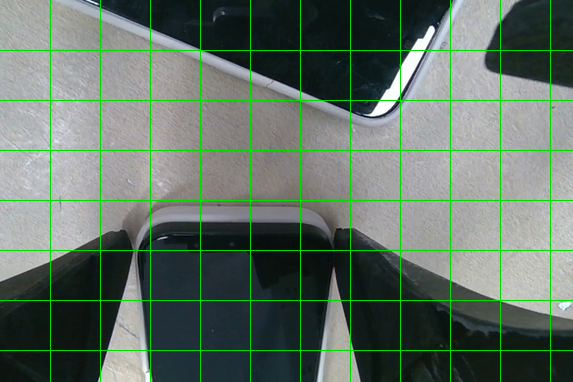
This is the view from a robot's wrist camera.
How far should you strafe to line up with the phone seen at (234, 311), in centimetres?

Right 0.1 centimeters

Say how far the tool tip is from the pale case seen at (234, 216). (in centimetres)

1.1 centimeters

